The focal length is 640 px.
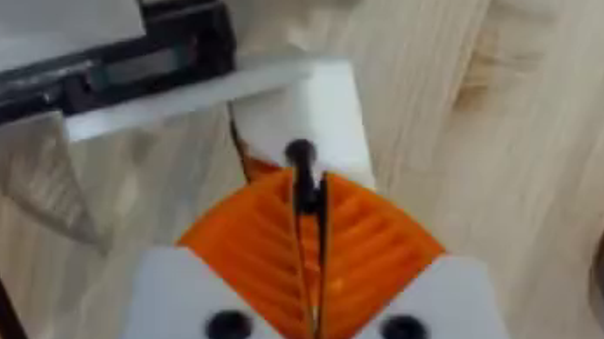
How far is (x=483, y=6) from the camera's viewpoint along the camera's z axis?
38.6 centimetres

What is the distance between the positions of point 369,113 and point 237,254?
242mm

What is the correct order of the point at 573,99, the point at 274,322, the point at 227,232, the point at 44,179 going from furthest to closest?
the point at 573,99, the point at 44,179, the point at 227,232, the point at 274,322

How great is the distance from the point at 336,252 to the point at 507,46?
27.6cm

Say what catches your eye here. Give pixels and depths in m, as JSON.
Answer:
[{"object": "thin black screw", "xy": [300, 172], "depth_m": 0.199}]

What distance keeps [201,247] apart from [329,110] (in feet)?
0.21

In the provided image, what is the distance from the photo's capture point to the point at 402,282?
15.8cm

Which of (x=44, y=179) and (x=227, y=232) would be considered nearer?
(x=227, y=232)

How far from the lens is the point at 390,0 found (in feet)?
1.23

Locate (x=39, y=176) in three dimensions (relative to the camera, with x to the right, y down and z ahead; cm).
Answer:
(-15.4, 0.4, 37.2)

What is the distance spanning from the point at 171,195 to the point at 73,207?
58 mm

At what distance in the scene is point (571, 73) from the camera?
16.08 inches

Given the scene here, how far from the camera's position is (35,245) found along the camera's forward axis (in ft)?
1.26

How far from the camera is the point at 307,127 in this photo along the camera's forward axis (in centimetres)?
20.4

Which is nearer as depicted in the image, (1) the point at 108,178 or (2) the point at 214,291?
(2) the point at 214,291

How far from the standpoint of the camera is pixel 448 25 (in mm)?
386

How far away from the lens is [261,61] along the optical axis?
0.627ft

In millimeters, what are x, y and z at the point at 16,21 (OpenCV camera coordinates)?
(-65, -34, 144)
